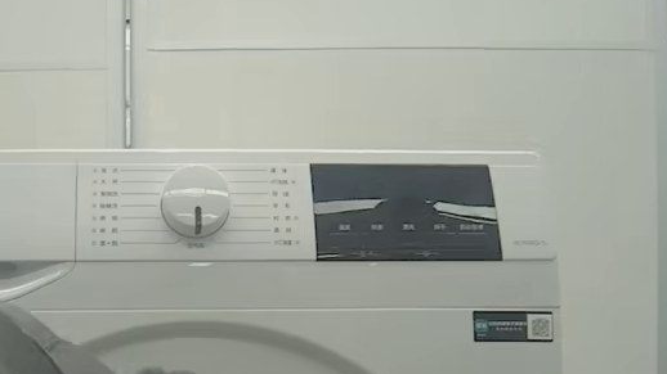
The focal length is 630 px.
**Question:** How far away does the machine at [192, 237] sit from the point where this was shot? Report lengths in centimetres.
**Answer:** It's 44.5 centimetres away.

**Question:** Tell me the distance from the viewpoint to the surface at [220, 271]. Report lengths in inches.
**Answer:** 17.5 inches, roughly.

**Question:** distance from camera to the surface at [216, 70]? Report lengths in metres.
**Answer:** Approximately 1.028 metres.

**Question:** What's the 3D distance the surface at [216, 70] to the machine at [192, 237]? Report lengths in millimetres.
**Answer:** Straight line: 629 millimetres.

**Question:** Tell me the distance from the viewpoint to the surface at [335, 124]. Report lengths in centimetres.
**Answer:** Maybe 106.5 centimetres.

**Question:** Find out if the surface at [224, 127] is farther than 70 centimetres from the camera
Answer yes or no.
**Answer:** Yes.

